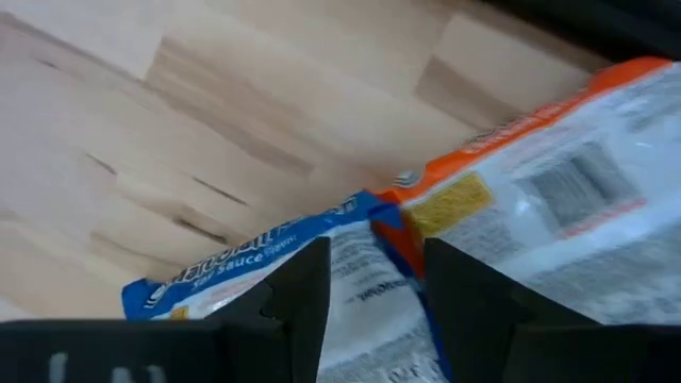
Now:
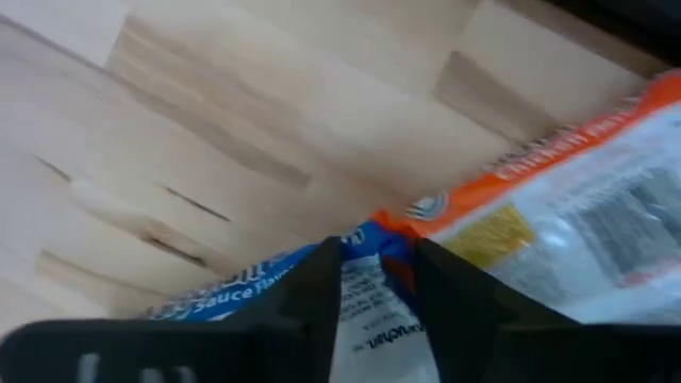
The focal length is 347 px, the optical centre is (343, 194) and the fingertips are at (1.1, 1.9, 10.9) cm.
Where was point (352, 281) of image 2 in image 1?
[343, 245]
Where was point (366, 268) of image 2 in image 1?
[357, 232]
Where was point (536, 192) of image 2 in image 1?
[495, 162]
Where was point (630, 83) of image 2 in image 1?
[579, 77]
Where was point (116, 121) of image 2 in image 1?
[153, 124]
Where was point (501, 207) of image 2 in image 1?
[466, 176]
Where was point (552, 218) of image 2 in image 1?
[507, 183]
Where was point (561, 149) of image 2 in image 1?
[517, 129]
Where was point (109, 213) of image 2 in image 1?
[147, 200]
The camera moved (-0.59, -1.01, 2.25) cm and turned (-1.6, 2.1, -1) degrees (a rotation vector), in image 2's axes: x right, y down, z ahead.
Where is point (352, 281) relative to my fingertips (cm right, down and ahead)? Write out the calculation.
Same point in image 1: (343, 245)
Lens distortion: small
With the camera's turn undone = (343, 245) rotated by (1.6, -2.1, 1) degrees = (329, 235)
Shift in y = 235 - 281 = -46 px
Pixels from centre = 235 - 194 = 41 px
Depth = (focal length * move down - pixels from centre * move ahead) / shift = (347 * (-1.01) - 41 * 2.25) / (-46) = (-350.47 - 92.25) / (-46) = -442.72 / (-46) = 9.6 cm
Right of the camera = (x - centre x) * depth / focal length = (352 - 343) * 9.6 / 347 = 0.2 cm
Down from the camera = (y - centre y) * depth / focal length = (281 - 194) * 9.6 / 347 = 2.4 cm
Offset = (right, down, depth) - fingertips = (0.2, 2.4, 9.6) - (1.1, 1.9, 10.9) = (-0.9, 0.5, -1.3) cm
Between the fingers? yes
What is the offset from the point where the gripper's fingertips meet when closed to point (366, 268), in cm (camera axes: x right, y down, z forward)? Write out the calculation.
Same point in image 1: (357, 232)
Lens distortion: small
With the camera's turn undone = (357, 232) rotated by (1.6, -2.1, 1) degrees = (344, 222)
Shift in y = 222 - 268 = -46 px
Pixels from centre = 222 - 194 = 28 px
Depth = (focal length * move down - pixels from centre * move ahead) / shift = (347 * (-1.01) - 28 * 2.25) / (-46) = (-350.47 - 63) / (-46) = -413.47 / (-46) = 9.0 cm
Right of the camera = (x - centre x) * depth / focal length = (366 - 343) * 9.0 / 347 = 0.6 cm
Down from the camera = (y - centre y) * depth / focal length = (268 - 194) * 9.0 / 347 = 1.9 cm
Offset = (right, down, depth) - fingertips = (0.6, 1.9, 9.0) - (1.1, 1.9, 10.9) = (-0.5, 0.0, -1.9) cm
Between the fingers? yes
